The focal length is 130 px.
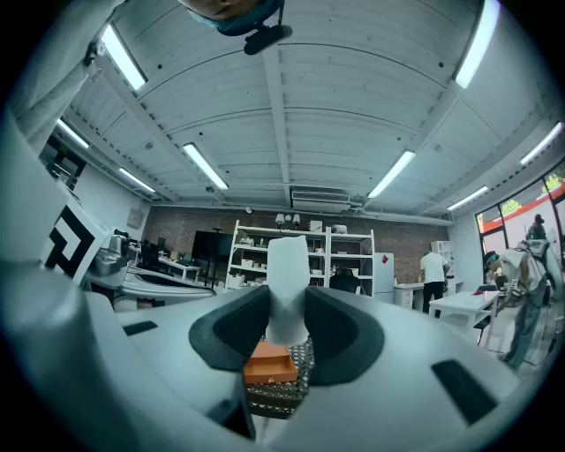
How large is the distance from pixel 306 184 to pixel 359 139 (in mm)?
1287

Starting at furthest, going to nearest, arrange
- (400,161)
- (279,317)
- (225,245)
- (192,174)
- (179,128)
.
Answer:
(225,245) > (192,174) > (179,128) > (400,161) > (279,317)

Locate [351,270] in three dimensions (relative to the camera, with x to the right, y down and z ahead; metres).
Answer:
(1.216, 0.905, 2.237)

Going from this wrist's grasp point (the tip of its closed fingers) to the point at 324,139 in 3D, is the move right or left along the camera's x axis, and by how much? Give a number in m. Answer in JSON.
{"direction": "right", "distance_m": 0.565}

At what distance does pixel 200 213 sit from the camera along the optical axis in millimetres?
3839

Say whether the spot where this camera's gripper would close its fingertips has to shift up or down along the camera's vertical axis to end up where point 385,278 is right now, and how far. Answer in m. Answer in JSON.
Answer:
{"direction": "down", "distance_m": 1.144}

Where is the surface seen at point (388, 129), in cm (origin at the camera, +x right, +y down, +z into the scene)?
(138.9, -125.2, 130.8)

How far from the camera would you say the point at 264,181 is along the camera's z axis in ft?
8.95

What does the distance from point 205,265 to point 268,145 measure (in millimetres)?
3315

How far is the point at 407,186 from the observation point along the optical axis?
2.30m

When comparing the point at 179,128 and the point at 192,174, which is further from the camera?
the point at 192,174

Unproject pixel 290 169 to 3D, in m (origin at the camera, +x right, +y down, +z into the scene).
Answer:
(0.092, -1.009, 2.481)

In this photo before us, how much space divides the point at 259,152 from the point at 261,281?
2506 millimetres

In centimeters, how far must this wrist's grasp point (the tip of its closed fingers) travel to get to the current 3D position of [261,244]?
288.7

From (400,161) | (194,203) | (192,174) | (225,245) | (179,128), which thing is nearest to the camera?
(400,161)

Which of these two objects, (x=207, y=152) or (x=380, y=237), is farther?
(x=380, y=237)

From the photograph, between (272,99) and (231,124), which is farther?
(231,124)

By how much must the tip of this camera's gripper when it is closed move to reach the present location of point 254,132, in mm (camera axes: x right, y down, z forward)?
(-457, -1368, 1615)

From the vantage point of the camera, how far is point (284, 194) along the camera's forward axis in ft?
11.11

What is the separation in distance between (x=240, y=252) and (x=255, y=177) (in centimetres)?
187.6

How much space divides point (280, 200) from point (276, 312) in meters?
3.70

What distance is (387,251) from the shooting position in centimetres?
300.6

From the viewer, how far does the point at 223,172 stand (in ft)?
8.80

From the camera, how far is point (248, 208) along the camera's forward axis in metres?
2.94

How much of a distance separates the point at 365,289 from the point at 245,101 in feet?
12.88

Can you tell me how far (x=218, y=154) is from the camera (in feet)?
7.11

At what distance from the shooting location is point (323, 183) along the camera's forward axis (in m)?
2.67
